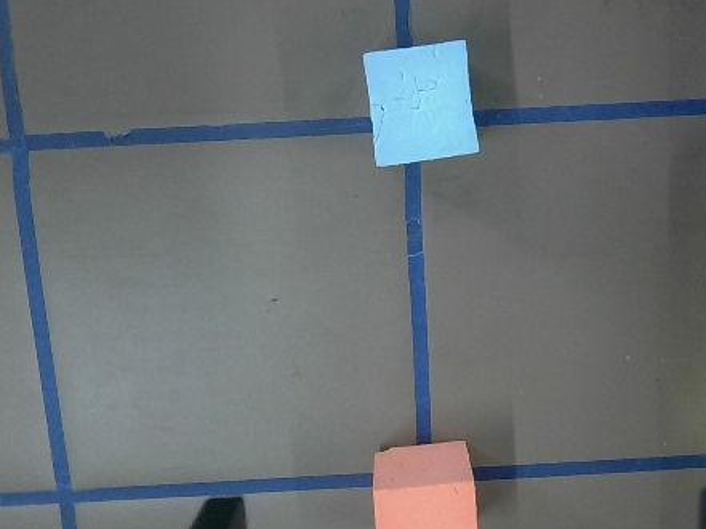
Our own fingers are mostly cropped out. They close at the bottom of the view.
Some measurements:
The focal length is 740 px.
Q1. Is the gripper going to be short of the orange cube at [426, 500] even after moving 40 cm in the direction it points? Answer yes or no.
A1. no

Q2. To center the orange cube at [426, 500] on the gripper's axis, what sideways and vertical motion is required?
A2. 0.5 cm to the left, 12.5 cm down

